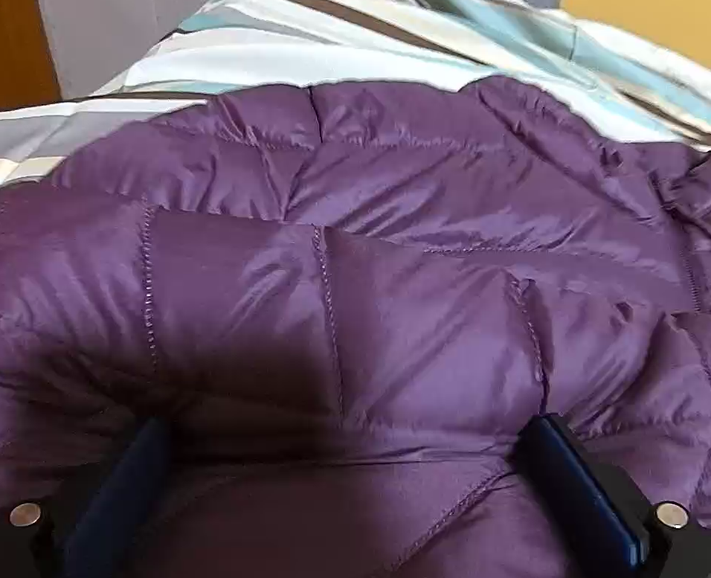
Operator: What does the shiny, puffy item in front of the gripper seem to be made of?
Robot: Quilted synthetic fabric, probably nylon
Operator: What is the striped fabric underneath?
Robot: The purple puffy garment
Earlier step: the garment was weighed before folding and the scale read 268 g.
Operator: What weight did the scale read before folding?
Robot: 268 g
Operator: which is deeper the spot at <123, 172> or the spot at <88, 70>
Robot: The spot at <88, 70>
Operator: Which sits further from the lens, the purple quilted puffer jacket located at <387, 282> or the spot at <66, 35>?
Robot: The spot at <66, 35>
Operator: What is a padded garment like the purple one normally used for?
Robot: Keeping warm
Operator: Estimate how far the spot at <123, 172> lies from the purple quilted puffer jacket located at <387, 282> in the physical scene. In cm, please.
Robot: 10.1 cm
